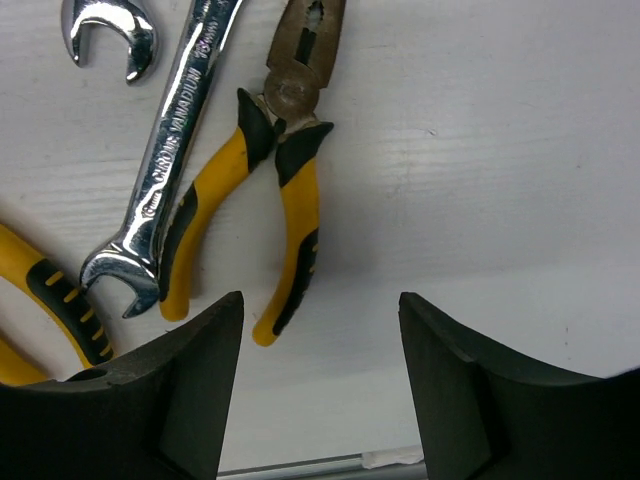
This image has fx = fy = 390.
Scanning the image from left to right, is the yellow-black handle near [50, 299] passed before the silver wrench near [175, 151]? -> yes
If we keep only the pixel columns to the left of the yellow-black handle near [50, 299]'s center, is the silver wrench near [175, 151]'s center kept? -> no
